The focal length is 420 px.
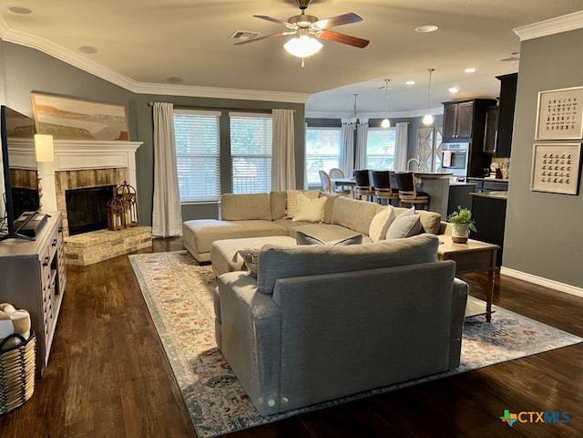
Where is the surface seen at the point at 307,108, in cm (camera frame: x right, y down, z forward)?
(41, -282, 1078)

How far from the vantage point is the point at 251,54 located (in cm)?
495

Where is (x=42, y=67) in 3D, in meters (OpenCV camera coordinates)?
(-2.85, -1.74, 4.84)

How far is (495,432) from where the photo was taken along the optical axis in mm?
2080

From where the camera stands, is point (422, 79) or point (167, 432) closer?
point (167, 432)

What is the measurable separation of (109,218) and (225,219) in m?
1.65

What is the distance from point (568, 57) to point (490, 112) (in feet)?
16.3

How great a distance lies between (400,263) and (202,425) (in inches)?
52.7

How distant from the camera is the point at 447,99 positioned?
923cm

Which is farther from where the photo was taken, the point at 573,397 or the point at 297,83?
the point at 297,83

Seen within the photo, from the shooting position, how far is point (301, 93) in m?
7.74

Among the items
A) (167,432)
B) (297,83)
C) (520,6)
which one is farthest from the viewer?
(297,83)

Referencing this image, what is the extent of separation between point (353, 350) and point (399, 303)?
1.18 feet

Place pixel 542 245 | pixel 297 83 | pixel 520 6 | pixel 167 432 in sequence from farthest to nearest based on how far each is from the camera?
1. pixel 297 83
2. pixel 542 245
3. pixel 520 6
4. pixel 167 432

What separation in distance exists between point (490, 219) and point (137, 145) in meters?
5.03

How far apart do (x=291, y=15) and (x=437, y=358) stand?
9.96 ft

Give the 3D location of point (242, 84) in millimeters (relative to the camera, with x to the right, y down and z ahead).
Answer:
(-791, -2181, 6871)

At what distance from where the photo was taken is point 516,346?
3018 mm

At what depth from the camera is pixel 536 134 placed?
435cm

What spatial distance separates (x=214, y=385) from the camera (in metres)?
2.49

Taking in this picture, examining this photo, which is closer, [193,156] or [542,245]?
[542,245]

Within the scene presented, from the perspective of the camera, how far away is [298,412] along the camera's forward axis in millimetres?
2207

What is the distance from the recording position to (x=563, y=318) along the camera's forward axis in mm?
3566
